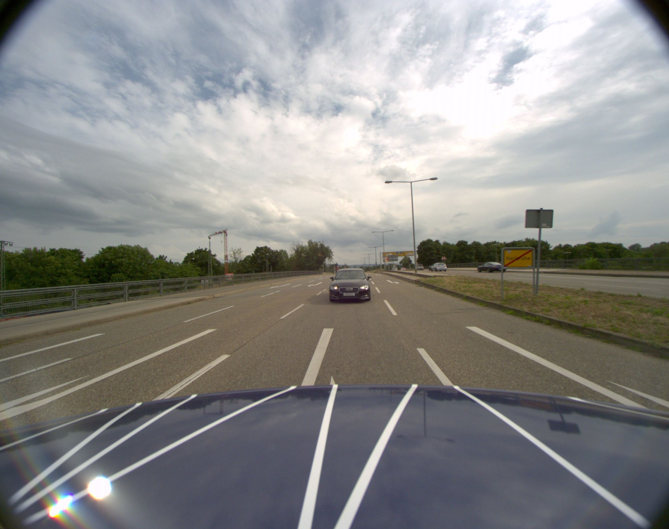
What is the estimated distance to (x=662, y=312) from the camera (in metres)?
5.25

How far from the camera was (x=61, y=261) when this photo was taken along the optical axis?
61.0 m

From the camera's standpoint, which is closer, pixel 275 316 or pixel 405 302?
pixel 275 316

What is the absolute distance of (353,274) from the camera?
1311cm

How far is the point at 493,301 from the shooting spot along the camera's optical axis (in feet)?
27.3

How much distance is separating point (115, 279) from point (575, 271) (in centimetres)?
8758

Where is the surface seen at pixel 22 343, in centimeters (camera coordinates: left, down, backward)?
(826, 200, -619)

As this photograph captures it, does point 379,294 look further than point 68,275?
No

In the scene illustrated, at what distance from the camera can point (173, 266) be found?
73.0 metres

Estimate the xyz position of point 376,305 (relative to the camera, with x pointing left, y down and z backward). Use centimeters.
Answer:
(-164, 153, -948)

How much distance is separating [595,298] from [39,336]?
1616cm

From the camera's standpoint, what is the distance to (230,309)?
10.2 m

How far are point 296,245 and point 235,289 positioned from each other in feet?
172

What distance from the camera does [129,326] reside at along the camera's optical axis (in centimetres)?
810

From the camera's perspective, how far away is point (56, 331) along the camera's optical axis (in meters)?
7.15

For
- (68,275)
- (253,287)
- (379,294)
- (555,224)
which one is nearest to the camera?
(555,224)

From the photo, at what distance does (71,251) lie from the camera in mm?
73711

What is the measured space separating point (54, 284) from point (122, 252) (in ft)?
49.7

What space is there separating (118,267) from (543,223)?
3623 inches

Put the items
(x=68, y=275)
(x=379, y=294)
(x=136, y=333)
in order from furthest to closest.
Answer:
(x=68, y=275), (x=379, y=294), (x=136, y=333)

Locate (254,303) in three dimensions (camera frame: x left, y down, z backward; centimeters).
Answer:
(403, 180, -1162)

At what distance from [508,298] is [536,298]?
750mm

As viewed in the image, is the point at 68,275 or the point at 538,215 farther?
the point at 68,275
